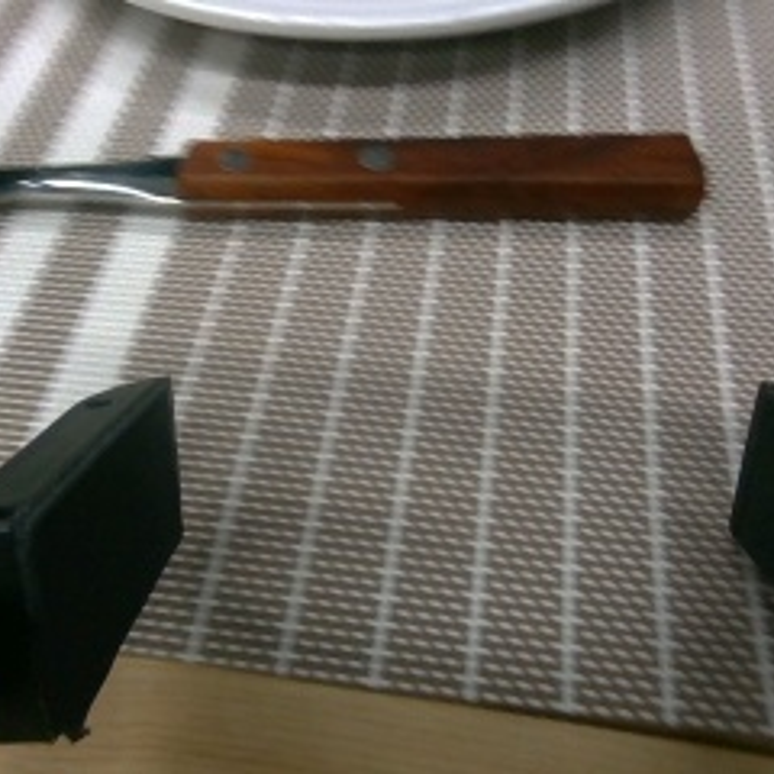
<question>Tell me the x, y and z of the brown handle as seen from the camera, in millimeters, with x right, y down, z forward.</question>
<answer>[35, -39, 129]</answer>
